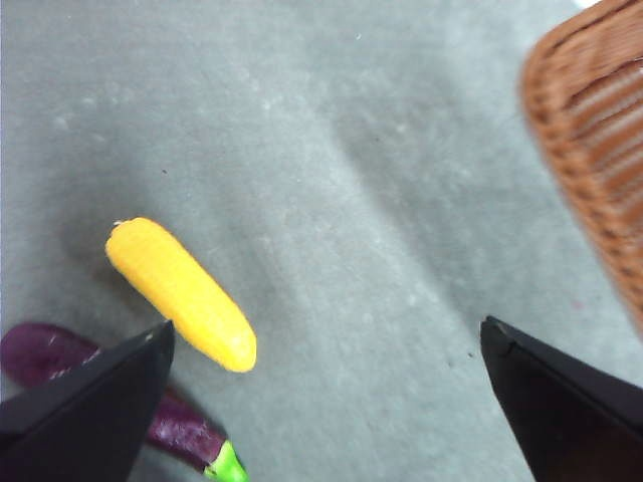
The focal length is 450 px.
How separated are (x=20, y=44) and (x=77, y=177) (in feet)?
0.486

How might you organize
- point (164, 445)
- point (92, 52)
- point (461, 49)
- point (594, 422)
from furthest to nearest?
point (461, 49) > point (92, 52) > point (164, 445) > point (594, 422)

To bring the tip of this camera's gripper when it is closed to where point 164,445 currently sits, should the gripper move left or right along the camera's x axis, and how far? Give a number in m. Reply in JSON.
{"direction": "left", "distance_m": 0.100}

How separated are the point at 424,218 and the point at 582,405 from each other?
0.386 meters

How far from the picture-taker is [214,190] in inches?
15.82

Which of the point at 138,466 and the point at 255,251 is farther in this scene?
the point at 255,251

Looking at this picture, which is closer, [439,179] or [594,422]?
[594,422]

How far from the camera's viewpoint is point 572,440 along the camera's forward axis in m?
0.094

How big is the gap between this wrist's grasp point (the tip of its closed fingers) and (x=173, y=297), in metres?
0.208

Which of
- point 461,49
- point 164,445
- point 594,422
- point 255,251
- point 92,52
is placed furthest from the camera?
point 461,49

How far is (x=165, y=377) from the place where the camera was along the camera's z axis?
0.122 metres

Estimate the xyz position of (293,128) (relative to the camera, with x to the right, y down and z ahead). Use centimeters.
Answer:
(-3.6, -11.7, 46.6)

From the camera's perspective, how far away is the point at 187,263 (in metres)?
0.322

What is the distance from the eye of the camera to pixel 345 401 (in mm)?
354

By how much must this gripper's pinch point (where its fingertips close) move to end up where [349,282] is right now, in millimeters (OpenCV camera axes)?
(18, 9, 271)

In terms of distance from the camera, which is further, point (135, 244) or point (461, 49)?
point (461, 49)

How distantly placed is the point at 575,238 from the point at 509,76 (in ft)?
0.850

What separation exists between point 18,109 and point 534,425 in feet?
1.413

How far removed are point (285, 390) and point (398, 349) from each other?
10.4cm

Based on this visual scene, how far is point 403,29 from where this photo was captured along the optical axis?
613 mm

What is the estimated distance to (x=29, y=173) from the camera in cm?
35.4

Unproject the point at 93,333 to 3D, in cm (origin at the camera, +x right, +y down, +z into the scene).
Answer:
(-16.3, 6.4, 31.8)

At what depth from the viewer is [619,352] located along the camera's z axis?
0.474 meters

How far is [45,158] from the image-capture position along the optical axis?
364 mm

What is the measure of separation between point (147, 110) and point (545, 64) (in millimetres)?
327

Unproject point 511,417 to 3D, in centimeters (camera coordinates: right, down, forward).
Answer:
(4.6, 4.5, 11.6)

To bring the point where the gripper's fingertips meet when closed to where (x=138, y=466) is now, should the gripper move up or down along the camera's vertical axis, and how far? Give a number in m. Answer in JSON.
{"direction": "down", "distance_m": 0.117}
